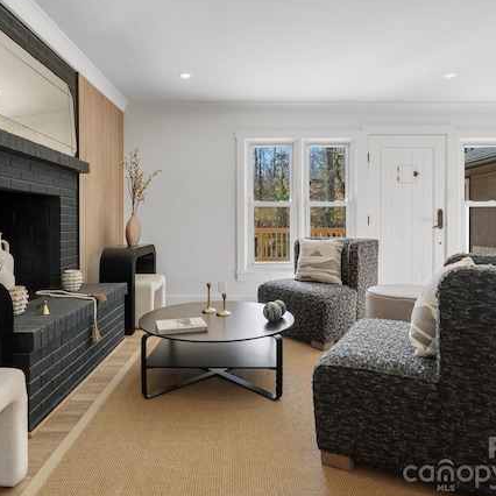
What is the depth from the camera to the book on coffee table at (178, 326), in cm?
230.1
